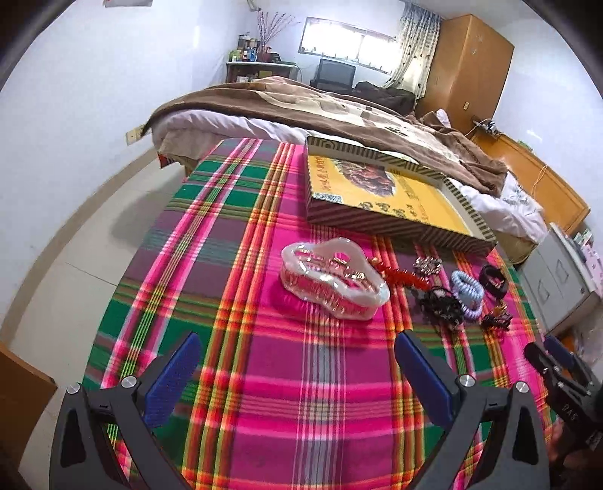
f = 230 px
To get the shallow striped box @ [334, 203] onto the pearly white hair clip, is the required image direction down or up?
down
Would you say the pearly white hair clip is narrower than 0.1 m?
Yes
